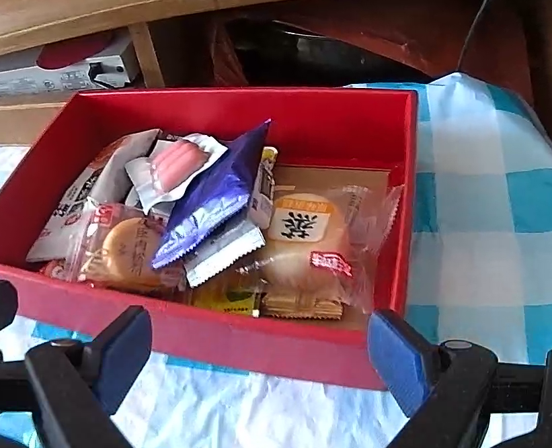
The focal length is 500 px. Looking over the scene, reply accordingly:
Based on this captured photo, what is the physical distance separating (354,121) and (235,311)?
15.9 centimetres

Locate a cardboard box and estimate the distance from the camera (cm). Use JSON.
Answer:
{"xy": [343, 132], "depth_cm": 36.0}

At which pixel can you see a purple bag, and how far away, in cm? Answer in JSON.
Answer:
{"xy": [217, 199], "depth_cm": 27.2}

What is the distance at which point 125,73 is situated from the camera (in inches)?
17.42

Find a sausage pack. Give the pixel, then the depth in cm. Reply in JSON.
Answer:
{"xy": [177, 162], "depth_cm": 33.6}

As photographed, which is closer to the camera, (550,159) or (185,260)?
(185,260)

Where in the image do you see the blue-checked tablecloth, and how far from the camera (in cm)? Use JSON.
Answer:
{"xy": [503, 205], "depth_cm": 33.0}

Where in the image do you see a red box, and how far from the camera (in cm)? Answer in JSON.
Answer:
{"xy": [200, 336], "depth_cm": 25.8}

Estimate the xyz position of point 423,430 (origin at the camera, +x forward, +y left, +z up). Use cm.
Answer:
(6.6, -2.2, -3.0)

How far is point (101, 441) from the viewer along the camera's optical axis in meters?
0.06

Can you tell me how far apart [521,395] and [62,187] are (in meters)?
0.37

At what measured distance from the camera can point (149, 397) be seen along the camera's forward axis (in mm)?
285

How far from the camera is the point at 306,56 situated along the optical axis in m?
0.48

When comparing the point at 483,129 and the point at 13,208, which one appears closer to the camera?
the point at 13,208

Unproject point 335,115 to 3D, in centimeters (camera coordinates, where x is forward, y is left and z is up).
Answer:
(35.1, -4.3, 7.7)

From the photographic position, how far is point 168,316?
0.808 feet

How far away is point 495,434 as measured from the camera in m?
0.23

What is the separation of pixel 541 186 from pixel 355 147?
14.4 centimetres

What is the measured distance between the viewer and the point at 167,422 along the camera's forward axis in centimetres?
27.4

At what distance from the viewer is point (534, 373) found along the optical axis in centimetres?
8.7

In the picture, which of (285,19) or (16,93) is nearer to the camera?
(285,19)

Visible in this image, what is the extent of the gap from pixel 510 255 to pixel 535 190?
6.1cm

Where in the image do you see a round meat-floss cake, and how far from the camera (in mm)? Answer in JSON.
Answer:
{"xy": [120, 249], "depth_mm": 297}
